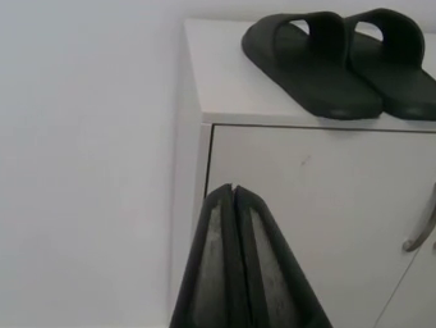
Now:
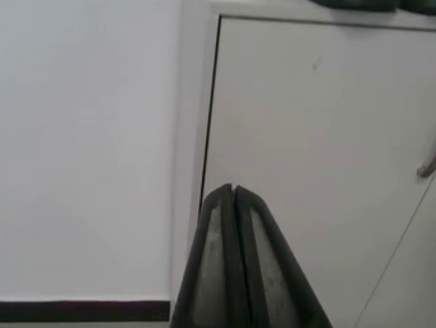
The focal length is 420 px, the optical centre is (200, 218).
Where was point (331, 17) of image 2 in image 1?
[318, 123]
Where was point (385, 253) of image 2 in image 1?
[373, 314]
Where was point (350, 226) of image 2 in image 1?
[339, 295]
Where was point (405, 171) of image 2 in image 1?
[391, 245]
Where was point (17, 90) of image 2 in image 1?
[18, 143]
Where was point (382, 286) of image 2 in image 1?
out of view
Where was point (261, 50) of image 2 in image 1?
[252, 156]
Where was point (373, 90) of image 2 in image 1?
[359, 184]
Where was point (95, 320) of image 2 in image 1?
out of view
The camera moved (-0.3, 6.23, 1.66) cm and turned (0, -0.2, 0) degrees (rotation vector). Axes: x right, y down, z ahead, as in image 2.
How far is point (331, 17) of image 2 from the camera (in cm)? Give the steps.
Match in image 1: (318, 123)
Lens distortion: small
Without the rotation = (318, 123) rotated by (0, 0.2, 0) degrees = (320, 123)
Parallax in y = 123 - 17 = 106 px
Pixels from centre = 123 - 218 = -95 px
Depth = (focal length × move down - pixels from centre × move ahead) / parallax = (420 × 6.23 - (-95) × 1.66) / 106 = (2616.6 - (-157.7)) / 106 = 2774.3 / 106 = 26.2 cm
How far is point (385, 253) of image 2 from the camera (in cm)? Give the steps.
Match in image 1: (373, 314)
Lens distortion: small
Without the rotation = (373, 314) rotated by (0, 0.2, 0) degrees = (375, 314)
Parallax in y = 314 - 253 = 61 px
Pixels from centre = 314 - 218 = 96 px
Depth = (focal length × move down - pixels from centre × move ahead) / parallax = (420 × 6.23 - 96 × 1.66) / 61 = (2616.6 - 159.36) / 61 = 2457.24 / 61 = 40.3 cm
